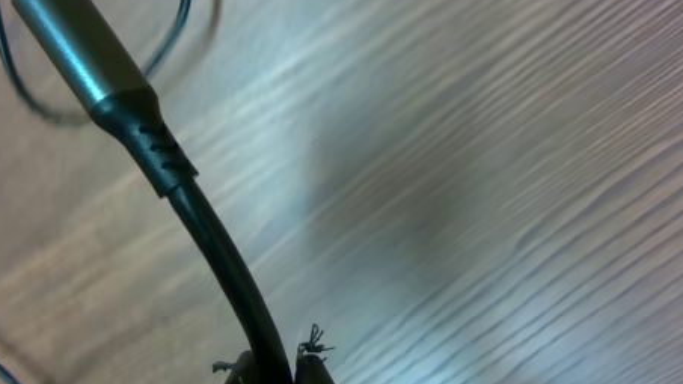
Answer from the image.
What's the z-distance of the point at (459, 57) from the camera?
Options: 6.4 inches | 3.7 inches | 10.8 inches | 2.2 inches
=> 10.8 inches
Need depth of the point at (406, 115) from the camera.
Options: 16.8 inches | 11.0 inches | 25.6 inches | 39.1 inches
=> 11.0 inches
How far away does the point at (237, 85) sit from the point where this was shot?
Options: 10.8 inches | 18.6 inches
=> 10.8 inches
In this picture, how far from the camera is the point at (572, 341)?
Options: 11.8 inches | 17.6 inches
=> 11.8 inches
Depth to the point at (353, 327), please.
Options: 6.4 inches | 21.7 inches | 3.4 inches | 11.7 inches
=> 11.7 inches
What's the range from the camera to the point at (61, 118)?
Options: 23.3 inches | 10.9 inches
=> 10.9 inches
